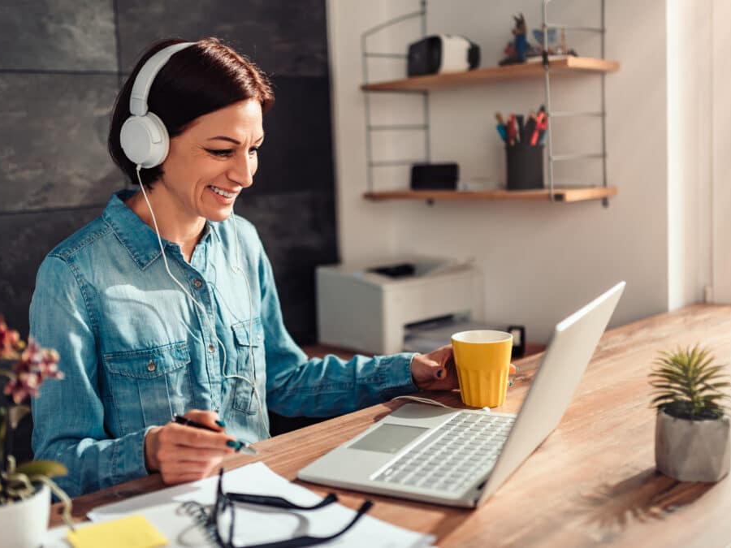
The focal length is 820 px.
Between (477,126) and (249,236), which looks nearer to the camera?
(249,236)

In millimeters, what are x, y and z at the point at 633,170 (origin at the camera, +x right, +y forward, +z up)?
(673, 2079, 261)

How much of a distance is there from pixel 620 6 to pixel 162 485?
1.65 m

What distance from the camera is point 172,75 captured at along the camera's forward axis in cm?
125

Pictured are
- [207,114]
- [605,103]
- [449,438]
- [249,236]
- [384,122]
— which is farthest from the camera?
[384,122]

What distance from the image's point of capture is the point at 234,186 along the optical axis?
1.32 metres

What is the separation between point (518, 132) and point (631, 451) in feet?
4.10

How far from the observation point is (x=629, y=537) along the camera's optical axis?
806mm

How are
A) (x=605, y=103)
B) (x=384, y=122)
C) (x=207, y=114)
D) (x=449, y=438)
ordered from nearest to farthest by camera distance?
(x=449, y=438) < (x=207, y=114) < (x=605, y=103) < (x=384, y=122)

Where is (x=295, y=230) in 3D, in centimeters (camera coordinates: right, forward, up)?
(-21, 244, 13)

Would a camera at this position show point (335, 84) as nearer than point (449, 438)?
No

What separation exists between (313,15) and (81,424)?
1.64 metres

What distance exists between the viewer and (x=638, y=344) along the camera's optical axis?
1664 millimetres

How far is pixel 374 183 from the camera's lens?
2573 mm

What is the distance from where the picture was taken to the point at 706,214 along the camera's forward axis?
83.4 inches

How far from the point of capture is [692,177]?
82.6 inches

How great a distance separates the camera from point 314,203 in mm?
2482

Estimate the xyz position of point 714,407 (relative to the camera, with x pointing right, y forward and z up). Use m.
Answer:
(0.40, 0.94, -0.15)

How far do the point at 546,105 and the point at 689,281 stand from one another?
1.90 ft

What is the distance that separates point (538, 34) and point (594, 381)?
106 cm

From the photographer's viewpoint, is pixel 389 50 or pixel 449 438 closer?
pixel 449 438

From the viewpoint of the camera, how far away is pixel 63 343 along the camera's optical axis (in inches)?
44.5

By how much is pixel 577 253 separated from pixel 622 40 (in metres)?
0.56
